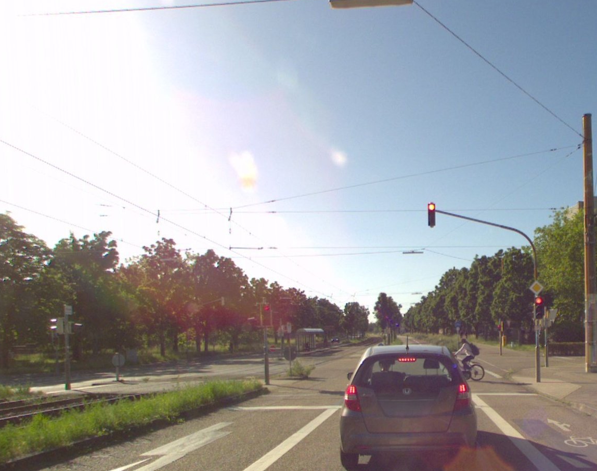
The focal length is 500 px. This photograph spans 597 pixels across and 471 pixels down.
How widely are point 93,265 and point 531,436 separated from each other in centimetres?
4827

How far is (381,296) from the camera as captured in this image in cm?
5558

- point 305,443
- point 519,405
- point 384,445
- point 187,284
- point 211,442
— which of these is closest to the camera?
point 384,445

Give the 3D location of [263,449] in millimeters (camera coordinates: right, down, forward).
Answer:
(-507, 3030, 7124)

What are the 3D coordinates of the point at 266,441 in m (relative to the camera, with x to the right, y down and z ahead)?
(-0.51, 3.20, 7.86)

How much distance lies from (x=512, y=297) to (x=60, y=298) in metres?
40.5

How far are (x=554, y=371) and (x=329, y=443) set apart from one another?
18107mm

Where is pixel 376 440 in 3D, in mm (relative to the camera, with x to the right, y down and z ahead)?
(871, 2278, 5402)

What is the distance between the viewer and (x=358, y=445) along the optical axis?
541cm

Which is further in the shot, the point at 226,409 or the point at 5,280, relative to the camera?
the point at 5,280

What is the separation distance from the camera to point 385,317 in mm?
55397

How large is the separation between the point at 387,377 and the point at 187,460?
9.57 ft

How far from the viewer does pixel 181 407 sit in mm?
11231

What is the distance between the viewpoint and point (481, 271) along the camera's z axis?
6370 centimetres

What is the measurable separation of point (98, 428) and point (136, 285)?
53.1 m

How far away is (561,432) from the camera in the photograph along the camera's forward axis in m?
7.27

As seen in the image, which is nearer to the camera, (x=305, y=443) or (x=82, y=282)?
(x=305, y=443)

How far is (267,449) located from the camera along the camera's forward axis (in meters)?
7.10

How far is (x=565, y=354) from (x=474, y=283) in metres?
35.8

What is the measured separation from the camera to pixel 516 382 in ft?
56.5

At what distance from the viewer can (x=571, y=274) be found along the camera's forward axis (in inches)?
1929

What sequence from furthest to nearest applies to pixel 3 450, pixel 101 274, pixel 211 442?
pixel 101 274 → pixel 211 442 → pixel 3 450

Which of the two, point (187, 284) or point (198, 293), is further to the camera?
point (198, 293)
